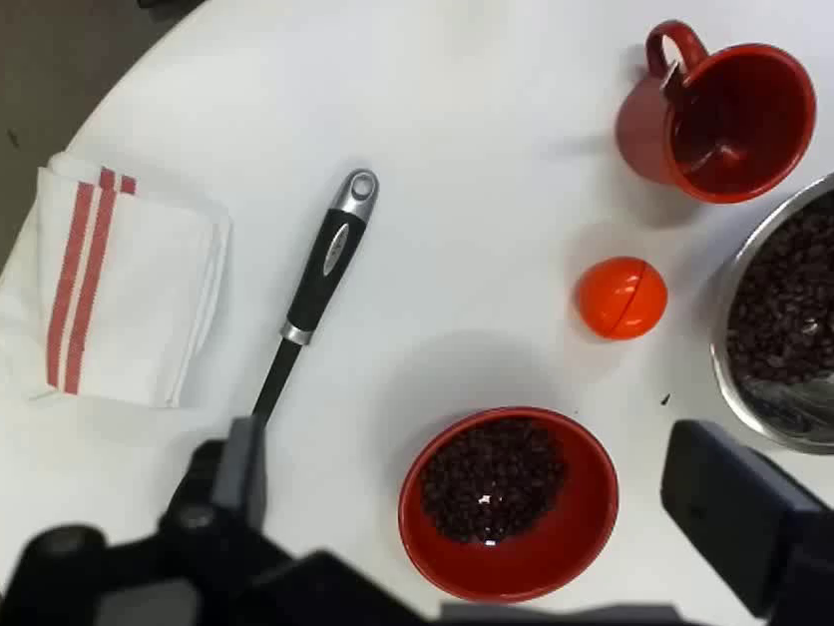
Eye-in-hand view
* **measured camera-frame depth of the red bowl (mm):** 581
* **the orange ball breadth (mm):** 61
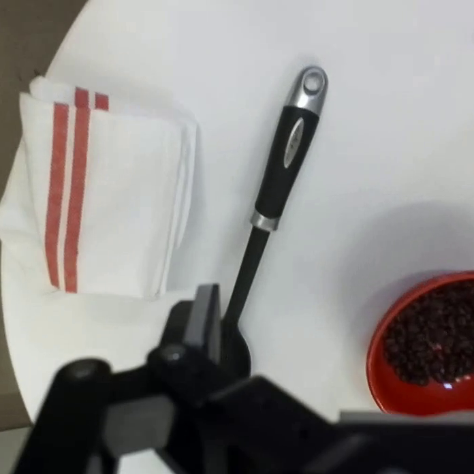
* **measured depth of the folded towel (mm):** 366
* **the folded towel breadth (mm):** 149
